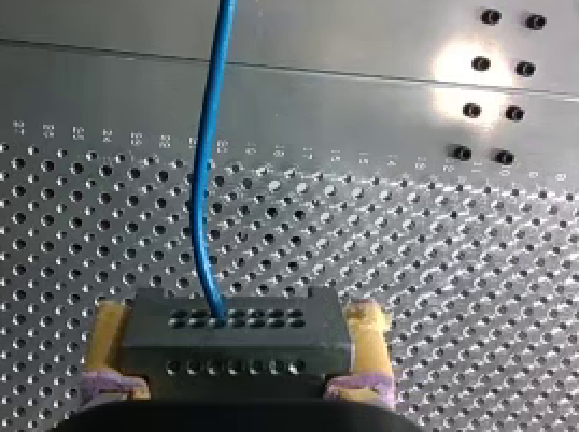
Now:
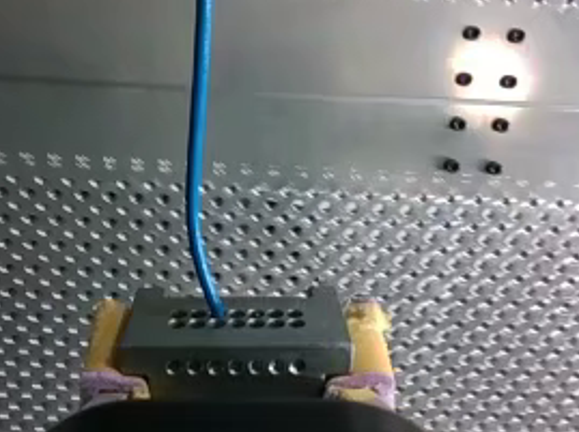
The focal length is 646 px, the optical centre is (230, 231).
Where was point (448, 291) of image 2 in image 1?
[451, 283]
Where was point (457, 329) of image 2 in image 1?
[457, 323]
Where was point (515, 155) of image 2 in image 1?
[528, 145]
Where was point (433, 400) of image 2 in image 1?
[428, 396]
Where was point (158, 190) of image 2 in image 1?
[156, 166]
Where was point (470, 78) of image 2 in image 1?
[487, 63]
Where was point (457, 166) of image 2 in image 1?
[468, 154]
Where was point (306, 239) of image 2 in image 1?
[308, 224]
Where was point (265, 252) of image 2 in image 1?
[265, 236]
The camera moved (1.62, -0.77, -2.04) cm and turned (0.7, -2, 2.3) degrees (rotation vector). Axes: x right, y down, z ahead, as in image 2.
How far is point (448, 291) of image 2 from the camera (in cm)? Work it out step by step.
Match in image 1: (451, 283)
Lens distortion: small
With the camera's turn undone = (451, 283) rotated by (-0.7, 2, -2.3) degrees = (479, 282)
Disparity in x = 479 − 448 = 31 px
Pixels from centre = 479 − 230 = 249 px
Depth = (focal length × move right − pixels from centre × move ahead) ÷ disparity = (646 × 1.62 − 249 × (-2.04)) ÷ 31 = (1046.52 − (-507.96)) ÷ 31 = 1554.48 ÷ 31 = 50.1 cm
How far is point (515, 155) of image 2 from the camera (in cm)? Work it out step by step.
Match in image 1: (528, 145)
Lens distortion: small
With the camera's turn undone = (528, 145) rotated by (-0.7, 2, -2.3) degrees = (552, 139)
Disparity in x = 552 − 515 = 37 px
Pixels from centre = 552 − 230 = 322 px
Depth = (focal length × move right − pixels from centre × move ahead) ÷ disparity = (646 × 1.62 − 322 × (-2.04)) ÷ 37 = (1046.52 − (-656.88)) ÷ 37 = 1703.4 ÷ 37 = 46.0 cm
